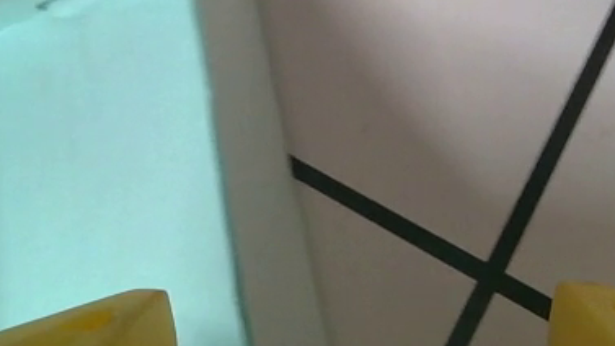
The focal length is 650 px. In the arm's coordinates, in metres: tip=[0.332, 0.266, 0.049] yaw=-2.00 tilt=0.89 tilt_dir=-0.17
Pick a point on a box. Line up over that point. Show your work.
Box: at (69, 159)
Spot straight below the gripper: (415, 326)
Gap right in the picture ≈ -0.087 m
Gap up in the picture ≈ 0.041 m
Picture right, in the arm's axes = (cos(yaw), sin(yaw)) = (cos(-2.00), sin(-2.00)) = (-0.416, -0.909)
Picture up, in the arm's axes = (-sin(yaw), cos(yaw)) = (0.909, -0.416)
Move = gap right · picture right + gap up · picture up = -0.087 · (-0.416, -0.909) + 0.041 · (0.909, -0.416) = (0.073, 0.062) m
Target = tip + move = (0.332, 0.266) + (0.073, 0.062) = (0.405, 0.328) m
Distance to move = √(0.073² + 0.062²) = 0.096 m
Lined up before moving (within 0.02 m)? 0.096 ≥ 0.02, so no
